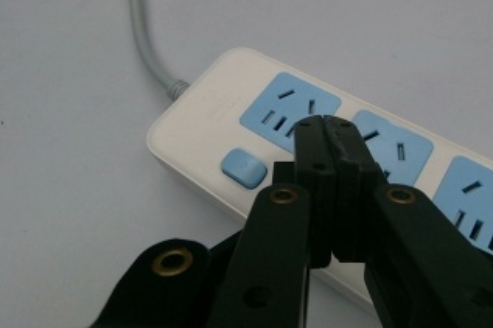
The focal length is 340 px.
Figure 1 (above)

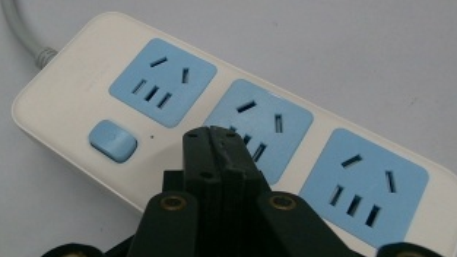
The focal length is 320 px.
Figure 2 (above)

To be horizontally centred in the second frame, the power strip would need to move right.
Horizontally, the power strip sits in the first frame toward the right.
